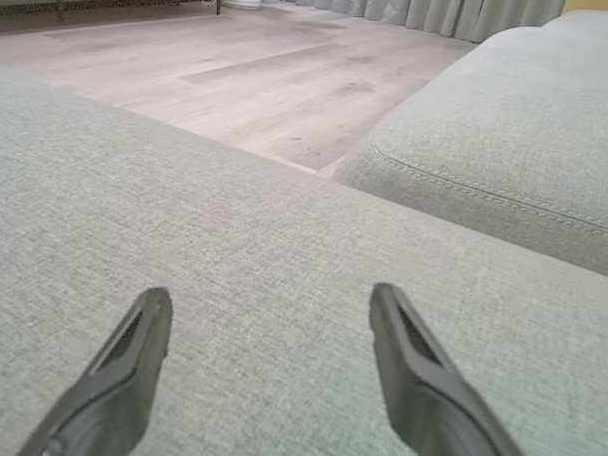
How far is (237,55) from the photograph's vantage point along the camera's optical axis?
209.8 centimetres

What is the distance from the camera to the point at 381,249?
0.666ft

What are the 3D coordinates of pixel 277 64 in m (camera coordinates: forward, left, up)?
(2.068, 0.112, 0.668)

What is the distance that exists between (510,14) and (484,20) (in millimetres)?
150

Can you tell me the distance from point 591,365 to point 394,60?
97.16 inches

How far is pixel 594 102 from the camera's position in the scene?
0.557 meters

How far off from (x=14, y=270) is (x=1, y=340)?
3.3 centimetres

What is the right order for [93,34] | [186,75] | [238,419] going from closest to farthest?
[238,419] → [186,75] → [93,34]

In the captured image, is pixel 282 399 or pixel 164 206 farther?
pixel 164 206

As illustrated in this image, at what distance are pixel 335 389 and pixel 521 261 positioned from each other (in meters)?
0.128

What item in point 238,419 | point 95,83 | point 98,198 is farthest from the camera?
point 95,83

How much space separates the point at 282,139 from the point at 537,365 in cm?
124.8

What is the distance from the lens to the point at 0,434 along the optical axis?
3.91 inches

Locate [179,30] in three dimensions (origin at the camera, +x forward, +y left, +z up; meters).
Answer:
(2.359, 0.592, 0.934)

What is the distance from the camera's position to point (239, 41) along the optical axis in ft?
7.691

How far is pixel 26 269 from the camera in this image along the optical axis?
14.9 centimetres

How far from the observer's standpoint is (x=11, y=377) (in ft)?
0.369

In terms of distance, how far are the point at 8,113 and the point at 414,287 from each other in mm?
245

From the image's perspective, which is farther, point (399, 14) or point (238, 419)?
point (399, 14)

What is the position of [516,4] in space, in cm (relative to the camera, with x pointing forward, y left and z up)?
(312.2, -126.2, 133.1)

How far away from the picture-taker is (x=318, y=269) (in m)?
0.178

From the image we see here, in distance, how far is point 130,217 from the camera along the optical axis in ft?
0.621

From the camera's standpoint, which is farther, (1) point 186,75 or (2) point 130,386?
(1) point 186,75
